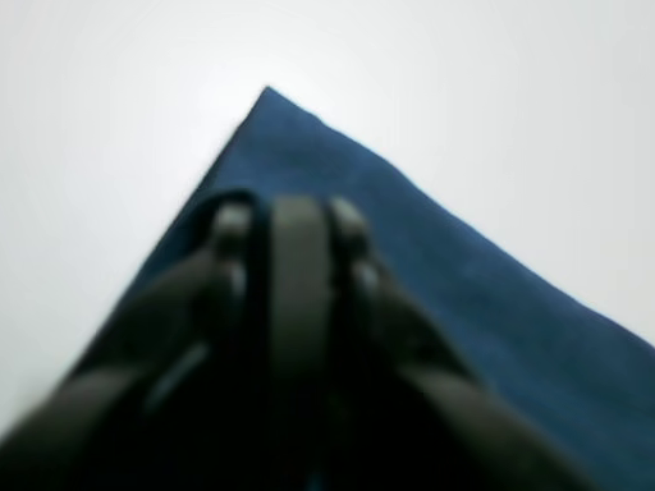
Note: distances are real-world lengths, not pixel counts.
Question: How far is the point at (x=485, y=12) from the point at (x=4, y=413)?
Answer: About 7.0 inches, straight-line.

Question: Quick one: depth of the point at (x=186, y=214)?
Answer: Its depth is about 6.6 inches.

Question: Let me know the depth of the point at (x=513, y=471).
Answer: The point at (x=513, y=471) sits about 2.7 inches away.

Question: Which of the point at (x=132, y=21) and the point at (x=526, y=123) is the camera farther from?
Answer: The point at (x=526, y=123), it's more distant.

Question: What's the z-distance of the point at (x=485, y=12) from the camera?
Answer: Maybe 8.8 inches.

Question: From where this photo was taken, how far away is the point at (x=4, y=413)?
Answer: Roughly 5.5 inches from the viewpoint.

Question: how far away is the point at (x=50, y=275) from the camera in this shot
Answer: Estimated at 6.0 inches.

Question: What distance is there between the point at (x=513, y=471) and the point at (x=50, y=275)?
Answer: ~4.6 inches

